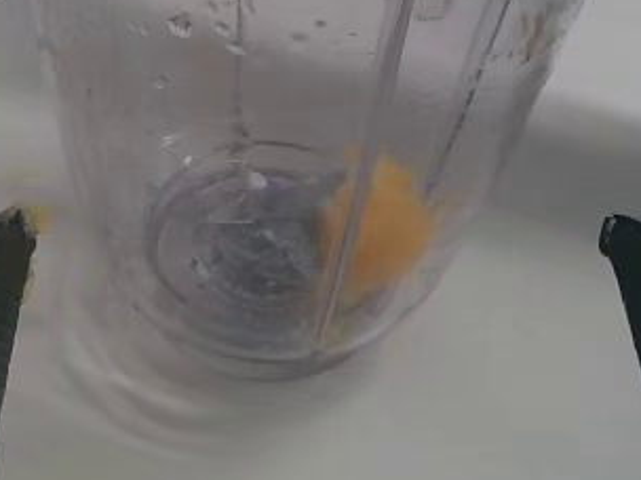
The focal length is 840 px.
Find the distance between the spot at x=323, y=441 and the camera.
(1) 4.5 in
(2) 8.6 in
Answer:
2
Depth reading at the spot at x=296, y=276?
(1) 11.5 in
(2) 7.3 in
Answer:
2
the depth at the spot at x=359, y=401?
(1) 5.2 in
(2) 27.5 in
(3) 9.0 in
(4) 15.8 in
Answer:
3
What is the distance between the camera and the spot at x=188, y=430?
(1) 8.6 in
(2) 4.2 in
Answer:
1
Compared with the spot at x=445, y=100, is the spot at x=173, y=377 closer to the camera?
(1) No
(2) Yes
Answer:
1
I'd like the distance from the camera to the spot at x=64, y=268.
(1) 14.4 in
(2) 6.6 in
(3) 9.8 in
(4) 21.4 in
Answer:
3
